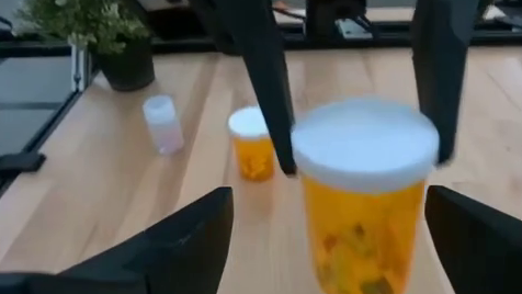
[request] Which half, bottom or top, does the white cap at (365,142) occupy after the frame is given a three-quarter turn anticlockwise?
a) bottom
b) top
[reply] a) bottom
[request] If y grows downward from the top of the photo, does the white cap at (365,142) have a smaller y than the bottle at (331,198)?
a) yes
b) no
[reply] a) yes
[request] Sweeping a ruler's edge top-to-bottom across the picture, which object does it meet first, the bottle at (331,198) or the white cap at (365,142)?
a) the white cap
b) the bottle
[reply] a) the white cap
